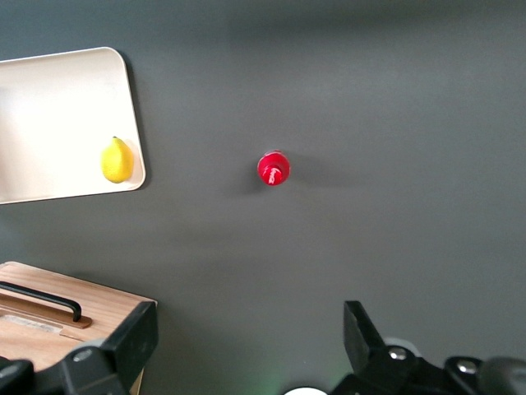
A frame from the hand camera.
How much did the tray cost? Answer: The photo doesn't show what the tray cost, so I can't tell.
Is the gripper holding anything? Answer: No, the gripper's black jaws are apart with nothing held between them.
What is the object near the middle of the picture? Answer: It is a small, shiny red object with a rounded shape, but exactly what it is isn't clear.
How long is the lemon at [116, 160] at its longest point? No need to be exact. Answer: Around 0.09m.
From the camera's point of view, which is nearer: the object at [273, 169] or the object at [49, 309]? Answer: The object at [273, 169].
